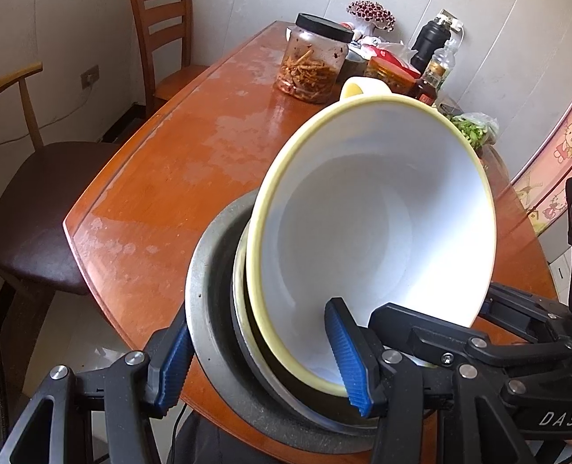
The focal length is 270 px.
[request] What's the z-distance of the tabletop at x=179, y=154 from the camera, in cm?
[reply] 25.6 cm
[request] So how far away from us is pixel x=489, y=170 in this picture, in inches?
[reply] 22.6 in
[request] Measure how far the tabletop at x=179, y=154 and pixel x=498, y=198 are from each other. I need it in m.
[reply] 0.648 m
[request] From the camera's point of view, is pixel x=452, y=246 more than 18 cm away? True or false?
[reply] False
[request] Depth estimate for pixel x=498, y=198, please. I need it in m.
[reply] 0.487 m
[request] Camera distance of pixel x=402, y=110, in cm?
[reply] 8.9 cm
